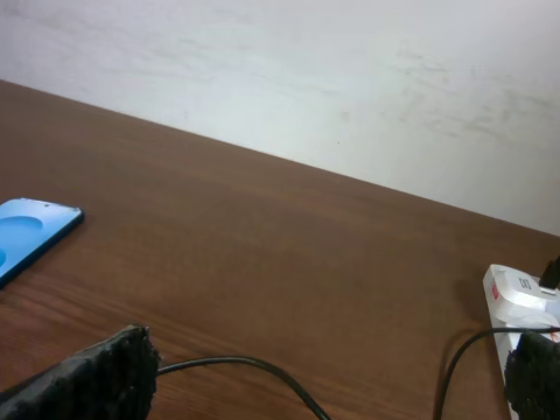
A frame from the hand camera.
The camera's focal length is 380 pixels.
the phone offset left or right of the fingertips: left 29.2 centimetres
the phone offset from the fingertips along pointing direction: 22.8 centimetres
